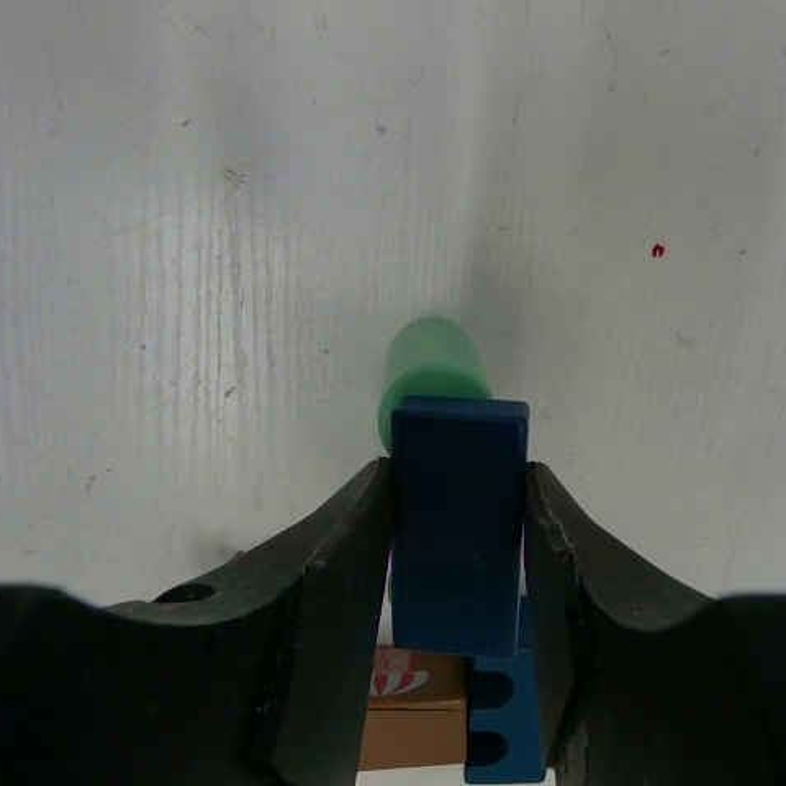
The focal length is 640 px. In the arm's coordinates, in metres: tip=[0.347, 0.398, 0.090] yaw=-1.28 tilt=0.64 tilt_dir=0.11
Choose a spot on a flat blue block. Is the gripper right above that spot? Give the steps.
Flat blue block: pixel (457, 492)
Spot straight below the gripper: (459, 474)
Gap right in the image ≈ -0.001 m
Gap up in the image ≈ -0.001 m
Image right, in the arm's axes = (cos(yaw), sin(yaw)) = (cos(-1.28), sin(-1.28)) = (0.287, -0.958)
Image up, in the arm's axes = (-sin(yaw), cos(yaw)) = (0.958, 0.287)
Move = gap right × image right + gap up × image up = -0.001 × (0.287, -0.958) + (-0.001) × (0.958, 0.287) = (-0.001, 0.001) m
New position = tip + move = (0.347, 0.398) + (-0.001, 0.001) = (0.346, 0.399) m
Distance to move = √((-0.001)² + 0.001²) = 0.001 m
Lined up (within 0.02 m)? 0.001 < 0.02, so yes
